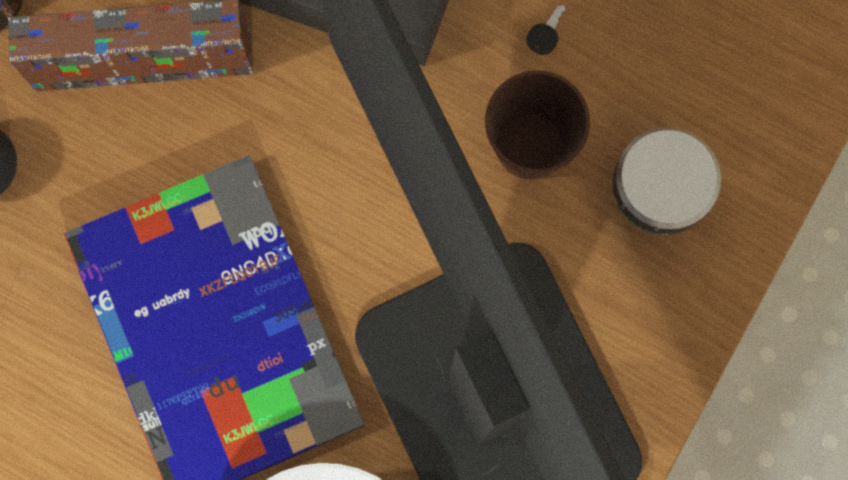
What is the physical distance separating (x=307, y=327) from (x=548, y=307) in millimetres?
196

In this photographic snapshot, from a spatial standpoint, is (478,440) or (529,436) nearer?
(529,436)

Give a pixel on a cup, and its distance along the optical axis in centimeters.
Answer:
(536, 123), 130.2 centimeters

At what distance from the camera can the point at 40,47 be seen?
1.225m

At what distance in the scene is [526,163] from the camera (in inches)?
51.01

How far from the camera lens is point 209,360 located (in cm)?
125.0

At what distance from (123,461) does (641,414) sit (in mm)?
420

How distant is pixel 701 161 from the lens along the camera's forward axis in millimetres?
1264

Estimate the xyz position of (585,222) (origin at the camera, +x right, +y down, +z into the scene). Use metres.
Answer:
(0.134, -0.014, 1.291)

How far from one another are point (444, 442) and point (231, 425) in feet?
0.560

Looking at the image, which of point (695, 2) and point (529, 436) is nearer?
point (529, 436)

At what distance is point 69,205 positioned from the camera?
1.293m

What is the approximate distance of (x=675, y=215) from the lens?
1.256m

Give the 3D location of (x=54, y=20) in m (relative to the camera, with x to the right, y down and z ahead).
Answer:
(-0.291, -0.173, 1.229)

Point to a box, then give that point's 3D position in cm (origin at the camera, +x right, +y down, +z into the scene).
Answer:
(131, 45), at (-23.0, -15.3, 122.6)

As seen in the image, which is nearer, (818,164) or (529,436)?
(529,436)

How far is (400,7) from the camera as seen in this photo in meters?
1.264

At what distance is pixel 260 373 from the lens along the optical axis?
1.249 m

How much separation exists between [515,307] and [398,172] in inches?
13.20
